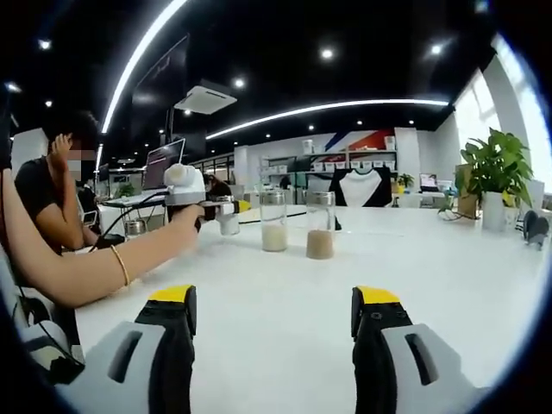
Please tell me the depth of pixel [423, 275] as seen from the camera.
19.7 centimetres

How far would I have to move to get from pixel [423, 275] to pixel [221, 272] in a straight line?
33.1 centimetres

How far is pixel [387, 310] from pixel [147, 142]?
621.6 centimetres

